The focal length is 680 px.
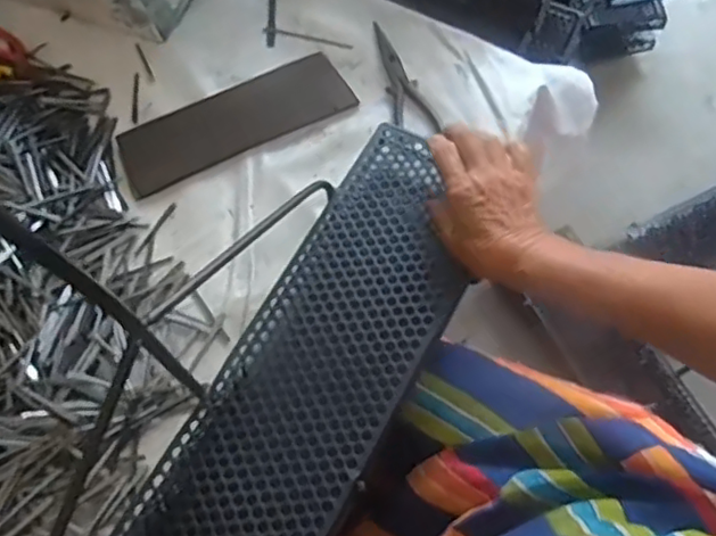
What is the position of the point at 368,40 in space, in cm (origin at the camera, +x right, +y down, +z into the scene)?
(1.3, -27.2, 78.7)

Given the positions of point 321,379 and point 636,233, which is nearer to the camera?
point 321,379

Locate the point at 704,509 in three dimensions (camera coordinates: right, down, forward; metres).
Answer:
(0.235, 0.162, 0.472)

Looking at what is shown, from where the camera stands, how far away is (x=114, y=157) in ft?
2.43

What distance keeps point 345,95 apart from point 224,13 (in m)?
0.20

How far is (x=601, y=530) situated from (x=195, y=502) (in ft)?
0.96

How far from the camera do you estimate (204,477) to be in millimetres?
544

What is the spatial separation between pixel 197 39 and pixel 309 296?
38.4 centimetres

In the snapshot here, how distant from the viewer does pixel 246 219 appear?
0.70 meters

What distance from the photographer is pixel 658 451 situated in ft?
1.72

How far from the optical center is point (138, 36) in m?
0.80

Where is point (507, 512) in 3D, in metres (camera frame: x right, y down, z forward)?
(0.114, 0.184, 0.533)

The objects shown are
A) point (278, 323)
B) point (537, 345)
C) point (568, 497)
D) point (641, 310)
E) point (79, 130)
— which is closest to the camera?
point (641, 310)

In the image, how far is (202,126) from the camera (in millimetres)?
755

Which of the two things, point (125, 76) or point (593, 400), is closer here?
point (593, 400)

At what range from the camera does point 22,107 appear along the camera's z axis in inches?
29.71

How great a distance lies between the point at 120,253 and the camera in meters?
0.69

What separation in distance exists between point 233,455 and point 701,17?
1.54 m

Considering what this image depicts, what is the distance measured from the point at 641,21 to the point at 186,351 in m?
1.19

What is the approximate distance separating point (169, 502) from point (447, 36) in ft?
1.87

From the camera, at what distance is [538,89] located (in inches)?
29.22

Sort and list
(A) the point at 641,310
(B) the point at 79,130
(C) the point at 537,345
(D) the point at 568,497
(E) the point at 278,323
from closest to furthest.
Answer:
(A) the point at 641,310, (D) the point at 568,497, (E) the point at 278,323, (B) the point at 79,130, (C) the point at 537,345

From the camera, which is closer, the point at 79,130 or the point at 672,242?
the point at 79,130
